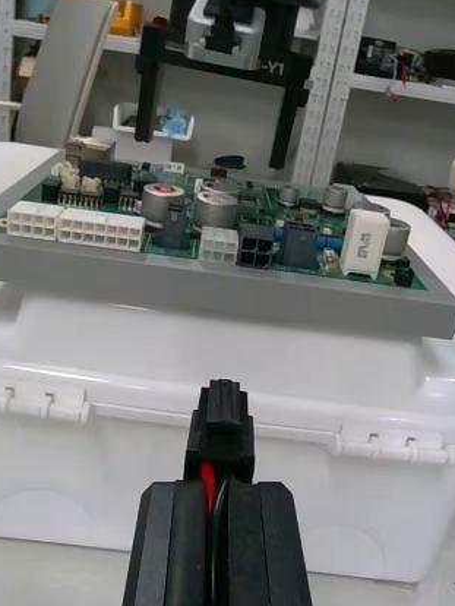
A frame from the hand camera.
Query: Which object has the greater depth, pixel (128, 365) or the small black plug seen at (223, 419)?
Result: pixel (128, 365)
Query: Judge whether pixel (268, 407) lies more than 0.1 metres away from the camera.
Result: yep
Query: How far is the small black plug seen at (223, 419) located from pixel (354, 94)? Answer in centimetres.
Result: approx. 311.6 centimetres
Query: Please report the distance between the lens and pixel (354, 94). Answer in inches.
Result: approx. 116.0 inches
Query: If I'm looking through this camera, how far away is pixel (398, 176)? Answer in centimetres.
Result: approx. 317.5 centimetres
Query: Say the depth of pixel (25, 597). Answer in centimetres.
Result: approx. 25.3 centimetres
